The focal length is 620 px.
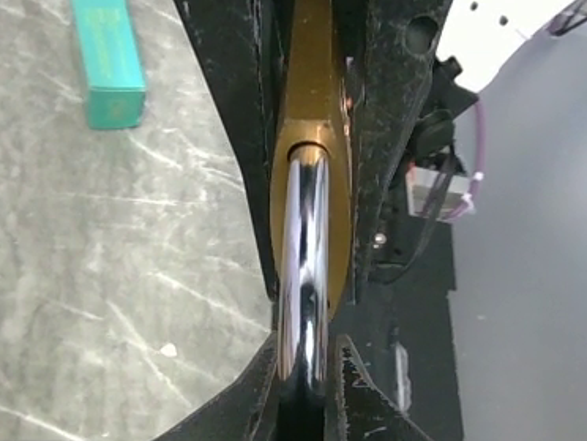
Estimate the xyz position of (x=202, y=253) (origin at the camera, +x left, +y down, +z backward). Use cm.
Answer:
(6.8, 2.6, -47.4)

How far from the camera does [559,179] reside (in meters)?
0.623

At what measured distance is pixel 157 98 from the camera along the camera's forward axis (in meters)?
0.529

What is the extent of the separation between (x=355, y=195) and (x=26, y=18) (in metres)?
0.465

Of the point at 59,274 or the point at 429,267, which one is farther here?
the point at 429,267

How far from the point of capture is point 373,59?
0.136 m

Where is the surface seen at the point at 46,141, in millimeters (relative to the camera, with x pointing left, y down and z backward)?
(184, -58, -481)

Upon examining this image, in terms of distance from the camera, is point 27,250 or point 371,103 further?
point 27,250

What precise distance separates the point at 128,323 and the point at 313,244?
1.166ft

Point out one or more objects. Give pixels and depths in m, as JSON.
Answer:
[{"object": "steel shackle", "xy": [305, 261], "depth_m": 0.104}]

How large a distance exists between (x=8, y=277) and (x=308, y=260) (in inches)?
14.85

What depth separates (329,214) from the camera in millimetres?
123

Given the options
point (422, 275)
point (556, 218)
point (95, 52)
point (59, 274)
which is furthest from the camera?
point (556, 218)

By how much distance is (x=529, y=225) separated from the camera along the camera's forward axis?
58.1cm

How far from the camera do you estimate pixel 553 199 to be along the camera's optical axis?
60.7 centimetres

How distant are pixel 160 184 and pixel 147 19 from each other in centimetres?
16.5

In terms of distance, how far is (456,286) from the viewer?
0.523 meters

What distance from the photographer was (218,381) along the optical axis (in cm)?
43.2
